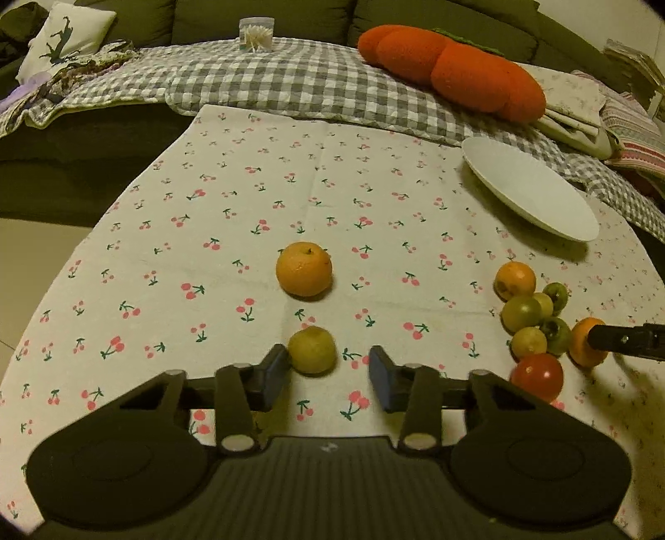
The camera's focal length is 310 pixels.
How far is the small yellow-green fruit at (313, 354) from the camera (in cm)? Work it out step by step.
Physical span ≈ 2.7 cm
Edges: (307, 328), (318, 376)
Span in pixels = √((318 − 307)² + (376 − 328)²) = 49 px
Depth = focal length × physical span ÷ span in pixels = 310 × 2.7 ÷ 49 = 17.1 cm
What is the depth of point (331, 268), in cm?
19.8
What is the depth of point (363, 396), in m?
0.163
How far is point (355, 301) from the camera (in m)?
0.205
